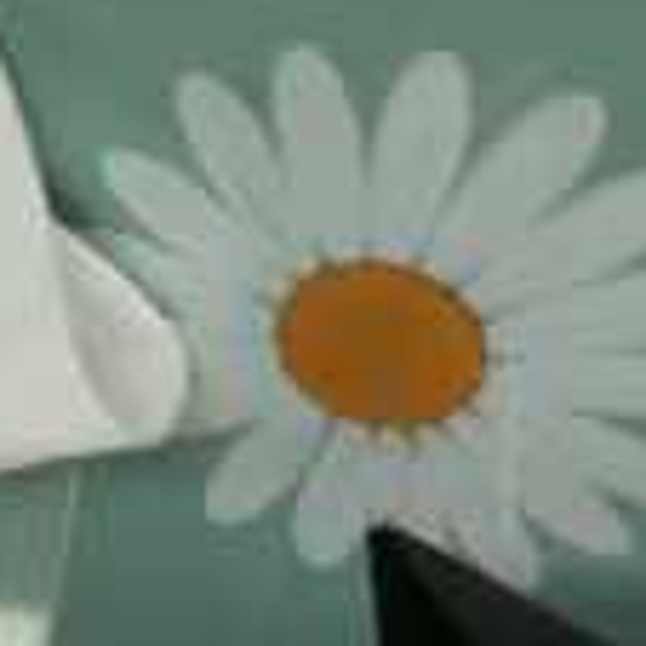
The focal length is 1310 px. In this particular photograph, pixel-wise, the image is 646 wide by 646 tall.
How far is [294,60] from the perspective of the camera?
21.8cm

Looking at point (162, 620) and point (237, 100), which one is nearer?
point (237, 100)

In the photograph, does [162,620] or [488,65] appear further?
[162,620]

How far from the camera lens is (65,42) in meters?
0.225

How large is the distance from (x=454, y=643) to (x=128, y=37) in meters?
0.115

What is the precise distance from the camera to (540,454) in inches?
10.03

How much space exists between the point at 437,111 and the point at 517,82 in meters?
0.013

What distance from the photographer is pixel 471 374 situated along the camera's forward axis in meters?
0.247

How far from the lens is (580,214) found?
0.223 meters

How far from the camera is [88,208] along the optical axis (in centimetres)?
24.5

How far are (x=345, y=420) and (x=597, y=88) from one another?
0.276 ft

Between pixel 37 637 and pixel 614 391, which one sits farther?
pixel 37 637

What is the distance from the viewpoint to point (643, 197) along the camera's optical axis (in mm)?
219

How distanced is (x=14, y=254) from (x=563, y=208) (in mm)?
104

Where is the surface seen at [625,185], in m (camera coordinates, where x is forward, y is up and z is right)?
(0.218, 0.022, 0.048)

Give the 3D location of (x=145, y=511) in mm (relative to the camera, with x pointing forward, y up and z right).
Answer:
(291, -42, -39)

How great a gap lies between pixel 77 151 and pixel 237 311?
0.043 meters

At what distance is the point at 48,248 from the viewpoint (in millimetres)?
250

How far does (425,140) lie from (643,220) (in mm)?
37

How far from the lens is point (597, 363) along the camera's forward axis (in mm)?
239

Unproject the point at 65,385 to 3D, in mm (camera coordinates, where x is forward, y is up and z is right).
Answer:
(267, -13, -53)
